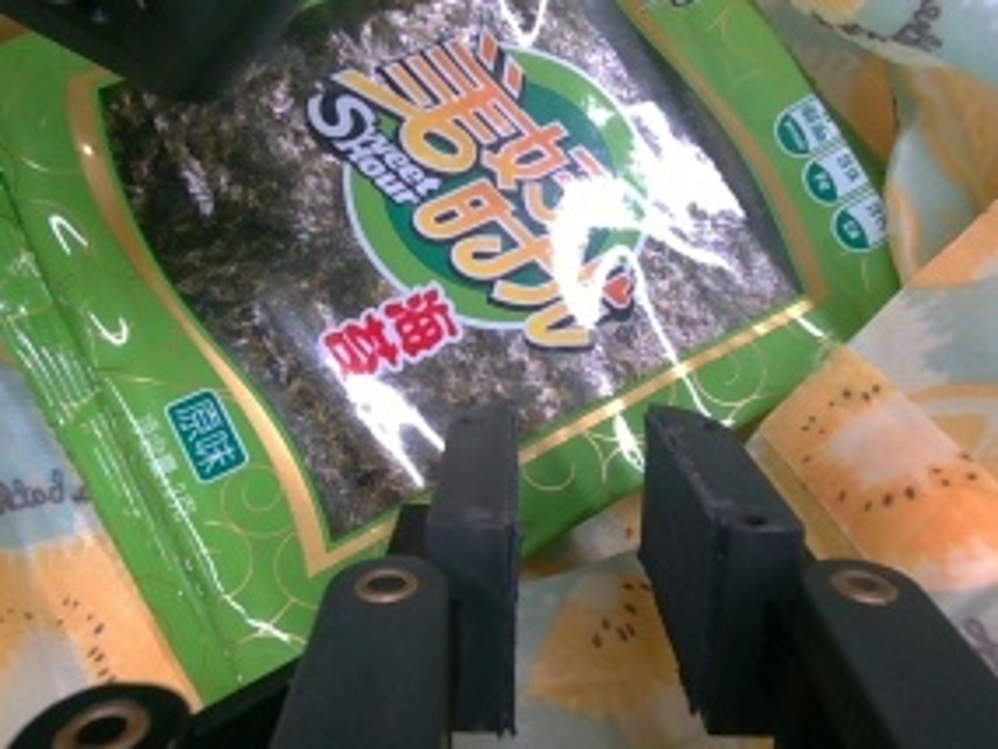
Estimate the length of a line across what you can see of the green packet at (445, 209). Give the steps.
Real size ~ 13.5 cm
Edges: (42, 411), (778, 44)
Size in the image = sqrt((778 - 42)**2 + (411 - 44)**2) = 822 px
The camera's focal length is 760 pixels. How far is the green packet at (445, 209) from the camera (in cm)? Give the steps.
Distance from the camera = focal length * real size / size in the image = 760 * 13.5 / 822 = 12.5 cm
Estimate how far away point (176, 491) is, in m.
0.11
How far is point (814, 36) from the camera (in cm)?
13.4
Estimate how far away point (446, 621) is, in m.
0.06
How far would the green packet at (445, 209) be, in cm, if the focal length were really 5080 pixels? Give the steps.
Distance from the camera = focal length * real size / size in the image = 5080 * 13.5 / 822 = 83.4 cm
